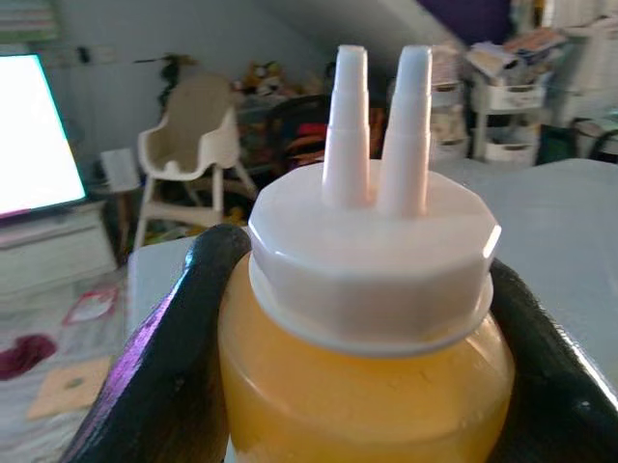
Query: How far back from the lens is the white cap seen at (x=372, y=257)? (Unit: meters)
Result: 0.060 meters.
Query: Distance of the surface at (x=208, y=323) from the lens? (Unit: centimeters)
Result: 6.0 centimeters.
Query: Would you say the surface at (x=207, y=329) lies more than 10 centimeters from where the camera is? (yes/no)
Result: No.
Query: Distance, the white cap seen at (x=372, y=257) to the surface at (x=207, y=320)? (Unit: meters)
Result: 0.027 meters.
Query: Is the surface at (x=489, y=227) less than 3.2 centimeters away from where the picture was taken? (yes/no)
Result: No.
